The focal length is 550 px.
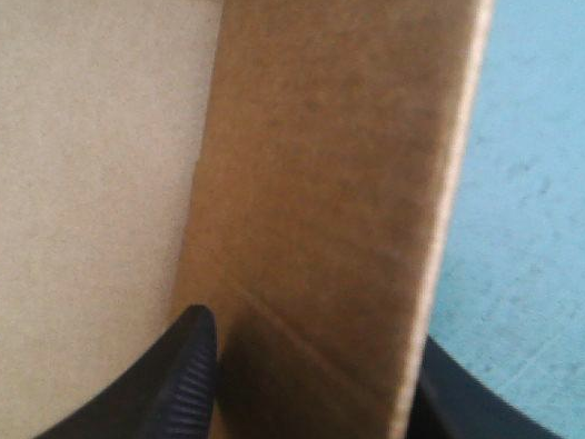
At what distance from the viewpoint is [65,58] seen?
0.598ft

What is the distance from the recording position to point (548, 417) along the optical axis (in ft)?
0.59

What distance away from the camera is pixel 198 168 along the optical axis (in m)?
0.18

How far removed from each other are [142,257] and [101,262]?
0.01 metres

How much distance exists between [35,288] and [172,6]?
0.10 meters

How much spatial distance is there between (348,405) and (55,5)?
16.4 centimetres

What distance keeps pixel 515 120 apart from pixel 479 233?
3.8 centimetres

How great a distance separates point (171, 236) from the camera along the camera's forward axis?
0.598ft

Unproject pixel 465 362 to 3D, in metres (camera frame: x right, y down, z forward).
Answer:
(0.056, 0.046, 0.181)

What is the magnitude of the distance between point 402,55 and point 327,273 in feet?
0.12

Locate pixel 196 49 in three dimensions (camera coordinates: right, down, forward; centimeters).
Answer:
(-3.2, -5.6, 18.0)

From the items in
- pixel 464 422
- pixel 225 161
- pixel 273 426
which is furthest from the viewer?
pixel 225 161

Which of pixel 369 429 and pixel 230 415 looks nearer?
pixel 369 429

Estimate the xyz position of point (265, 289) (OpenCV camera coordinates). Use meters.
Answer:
(-0.006, 0.015, 0.117)

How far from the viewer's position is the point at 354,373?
0.281 feet

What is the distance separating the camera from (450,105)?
7.4 cm

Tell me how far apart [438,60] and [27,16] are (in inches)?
6.27

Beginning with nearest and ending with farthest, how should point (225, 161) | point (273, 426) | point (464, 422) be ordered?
point (464, 422) < point (273, 426) < point (225, 161)

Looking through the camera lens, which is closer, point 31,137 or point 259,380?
point 259,380

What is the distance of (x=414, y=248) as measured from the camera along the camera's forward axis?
0.253 ft

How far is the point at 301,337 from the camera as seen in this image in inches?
3.96

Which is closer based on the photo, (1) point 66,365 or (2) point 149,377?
(2) point 149,377

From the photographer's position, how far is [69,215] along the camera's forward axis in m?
0.18
